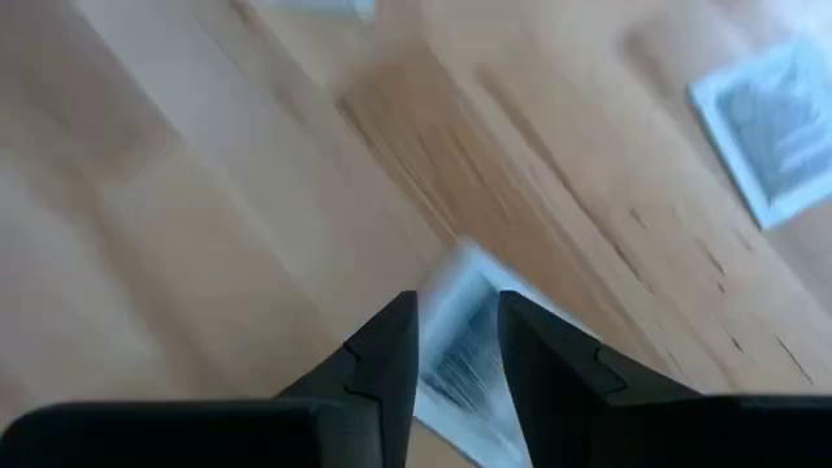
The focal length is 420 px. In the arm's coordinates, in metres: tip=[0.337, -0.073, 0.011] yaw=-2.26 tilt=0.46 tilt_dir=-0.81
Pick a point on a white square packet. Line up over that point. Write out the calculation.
White square packet: at (458, 341)
Spot straight below the gripper: (454, 302)
Offset right in the image ≈ 0.001 m
Offset up in the image ≈ -0.011 m
Image right, in the arm's axes = (cos(yaw), sin(yaw)) = (cos(-2.26), sin(-2.26)) = (-0.636, -0.772)
Image up, in the arm's axes = (-sin(yaw), cos(yaw)) = (0.772, -0.636)
Move = offset right × image right + offset up × image up = 0.001 × (-0.636, -0.772) + (-0.011) × (0.772, -0.636) = (-0.009, 0.006) m
New position = tip + move = (0.337, -0.073) + (-0.009, 0.006) = (0.328, -0.067) m
Length of the move = √((-0.009)² + 0.006²) = 0.011 m
Lined up to begin with (within 0.02 m)? 0.011 < 0.02, so yes
